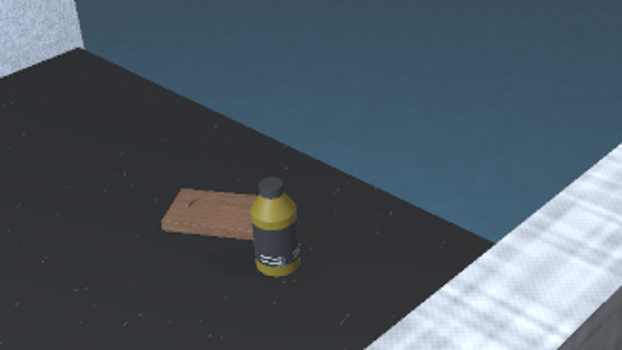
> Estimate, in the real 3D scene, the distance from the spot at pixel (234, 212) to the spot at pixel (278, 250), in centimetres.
14
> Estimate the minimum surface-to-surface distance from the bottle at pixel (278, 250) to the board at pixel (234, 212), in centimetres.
3
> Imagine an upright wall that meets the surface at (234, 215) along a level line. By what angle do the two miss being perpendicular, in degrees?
0
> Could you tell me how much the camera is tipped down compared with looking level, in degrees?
33
